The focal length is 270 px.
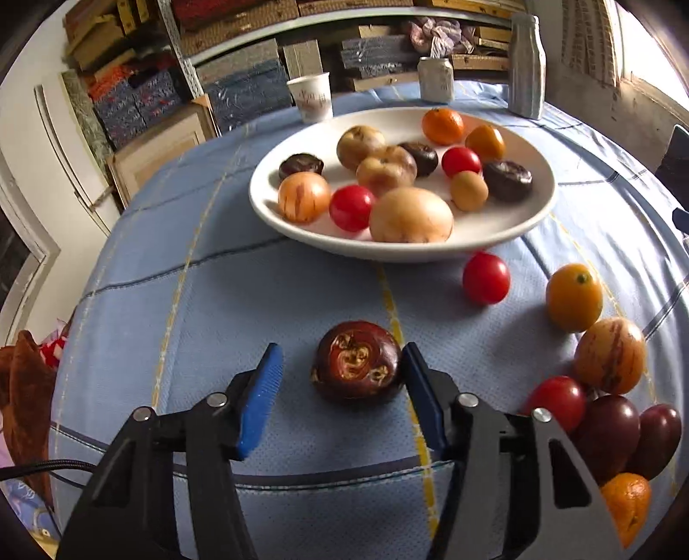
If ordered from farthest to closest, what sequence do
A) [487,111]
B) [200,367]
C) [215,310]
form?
[487,111]
[215,310]
[200,367]

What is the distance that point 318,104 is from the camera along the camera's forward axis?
0.36 m

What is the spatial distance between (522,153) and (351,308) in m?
0.21

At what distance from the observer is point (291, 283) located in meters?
0.17

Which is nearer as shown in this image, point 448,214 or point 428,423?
point 428,423

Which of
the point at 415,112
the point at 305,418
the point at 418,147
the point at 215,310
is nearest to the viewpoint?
the point at 305,418

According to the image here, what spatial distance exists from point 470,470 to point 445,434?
0.056ft

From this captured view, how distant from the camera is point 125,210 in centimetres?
33.9

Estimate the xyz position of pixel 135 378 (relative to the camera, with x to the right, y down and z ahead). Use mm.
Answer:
(-150, 69, 142)

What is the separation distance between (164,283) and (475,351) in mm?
241

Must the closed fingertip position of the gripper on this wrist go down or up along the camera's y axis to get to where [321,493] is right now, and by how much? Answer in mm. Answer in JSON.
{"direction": "down", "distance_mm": 57}

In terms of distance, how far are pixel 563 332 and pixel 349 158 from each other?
8.10 inches

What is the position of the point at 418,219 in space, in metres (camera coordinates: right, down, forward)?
(0.037, -0.031, 0.121)

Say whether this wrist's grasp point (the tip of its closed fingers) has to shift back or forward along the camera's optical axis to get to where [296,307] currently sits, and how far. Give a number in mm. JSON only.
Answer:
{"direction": "forward", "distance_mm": 26}

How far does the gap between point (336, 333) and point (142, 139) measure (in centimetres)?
145.0

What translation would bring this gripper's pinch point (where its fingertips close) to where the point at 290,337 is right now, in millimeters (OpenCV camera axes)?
(-28, -5, 14)

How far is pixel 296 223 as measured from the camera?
0.588 ft

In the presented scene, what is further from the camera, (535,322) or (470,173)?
(470,173)

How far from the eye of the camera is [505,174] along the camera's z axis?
15.2 cm

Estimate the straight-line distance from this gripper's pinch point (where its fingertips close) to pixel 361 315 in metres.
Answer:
0.03

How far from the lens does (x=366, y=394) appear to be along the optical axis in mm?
100

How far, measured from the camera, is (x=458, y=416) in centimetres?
6.9

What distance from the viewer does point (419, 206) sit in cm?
12.3

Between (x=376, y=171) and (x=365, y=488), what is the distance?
0.18 meters

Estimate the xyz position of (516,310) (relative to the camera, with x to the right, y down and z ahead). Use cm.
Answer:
(9.9, 1.5, 12.5)

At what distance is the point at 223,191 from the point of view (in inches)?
11.06

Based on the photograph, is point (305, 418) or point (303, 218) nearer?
point (305, 418)
